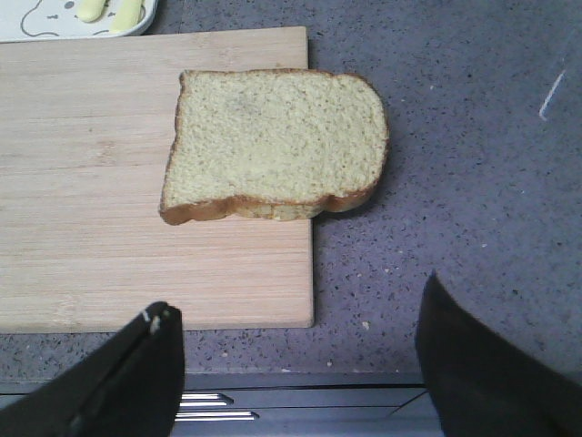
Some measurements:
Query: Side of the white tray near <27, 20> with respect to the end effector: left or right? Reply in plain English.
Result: The lateral correction needed for the white tray near <27, 20> is to the left.
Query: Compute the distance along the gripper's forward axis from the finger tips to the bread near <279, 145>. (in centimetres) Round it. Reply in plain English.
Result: The remaining forward travel before the fingers are even with the bread near <279, 145> is 19 cm.
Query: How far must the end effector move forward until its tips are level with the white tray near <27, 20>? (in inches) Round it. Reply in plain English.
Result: Along where the gripper points, the separation between its tips and the white tray near <27, 20> is 14 in.
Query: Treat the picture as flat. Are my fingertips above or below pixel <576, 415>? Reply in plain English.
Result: The fingertips appear above pixel <576, 415> in the picture.
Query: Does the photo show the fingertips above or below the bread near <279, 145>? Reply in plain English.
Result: In the photo, the fingertips are below the bread near <279, 145>.
